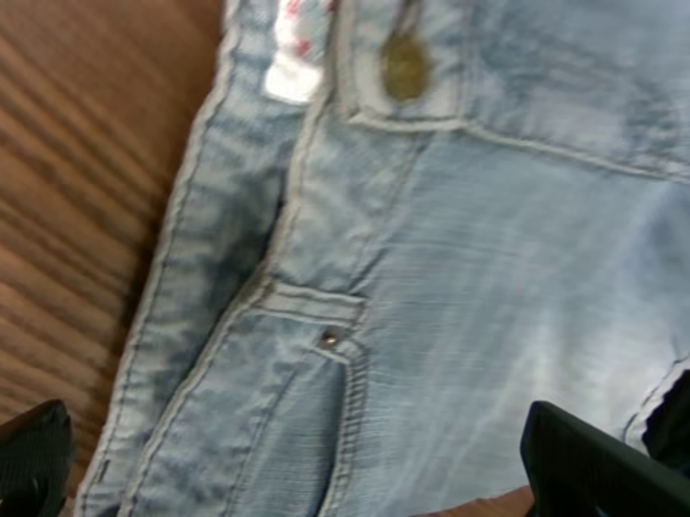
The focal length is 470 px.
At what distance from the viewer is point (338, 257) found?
0.538 ft

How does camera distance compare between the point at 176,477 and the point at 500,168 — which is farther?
the point at 500,168

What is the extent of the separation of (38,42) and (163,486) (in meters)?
0.149

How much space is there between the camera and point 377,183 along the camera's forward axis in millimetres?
160

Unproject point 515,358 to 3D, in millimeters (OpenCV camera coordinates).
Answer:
(90, 54, 258)

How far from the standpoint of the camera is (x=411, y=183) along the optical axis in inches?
6.61

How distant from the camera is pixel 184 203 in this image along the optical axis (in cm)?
12.8

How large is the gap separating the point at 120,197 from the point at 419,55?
9.9cm

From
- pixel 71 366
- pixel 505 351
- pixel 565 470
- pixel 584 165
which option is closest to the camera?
pixel 565 470

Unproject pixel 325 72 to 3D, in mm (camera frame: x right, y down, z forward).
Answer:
(-6, -53, 133)

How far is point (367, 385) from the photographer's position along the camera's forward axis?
205 mm

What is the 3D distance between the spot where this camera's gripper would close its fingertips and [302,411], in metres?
0.101

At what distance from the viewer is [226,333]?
15.3 cm

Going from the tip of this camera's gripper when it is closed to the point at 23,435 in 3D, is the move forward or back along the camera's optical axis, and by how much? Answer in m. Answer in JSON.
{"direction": "back", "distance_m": 0.020}

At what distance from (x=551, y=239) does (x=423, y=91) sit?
116 mm

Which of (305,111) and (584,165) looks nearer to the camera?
(305,111)

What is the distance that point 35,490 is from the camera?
78 mm

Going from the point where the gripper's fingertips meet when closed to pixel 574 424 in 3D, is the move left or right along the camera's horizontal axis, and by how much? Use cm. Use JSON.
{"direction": "right", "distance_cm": 4.9}

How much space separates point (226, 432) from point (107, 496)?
45 mm

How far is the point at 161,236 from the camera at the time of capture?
0.128 metres

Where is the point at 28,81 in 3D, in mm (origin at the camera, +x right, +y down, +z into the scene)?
(-69, -39, 95)

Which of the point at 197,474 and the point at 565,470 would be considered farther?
the point at 197,474

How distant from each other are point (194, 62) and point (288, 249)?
0.063 metres

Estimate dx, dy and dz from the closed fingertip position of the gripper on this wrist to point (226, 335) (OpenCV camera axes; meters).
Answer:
(-0.030, -0.008, 0.058)

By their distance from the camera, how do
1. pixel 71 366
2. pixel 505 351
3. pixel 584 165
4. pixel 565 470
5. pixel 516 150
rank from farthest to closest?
pixel 505 351, pixel 584 165, pixel 516 150, pixel 71 366, pixel 565 470

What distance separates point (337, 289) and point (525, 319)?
12.5 cm

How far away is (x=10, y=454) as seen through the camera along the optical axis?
71 mm
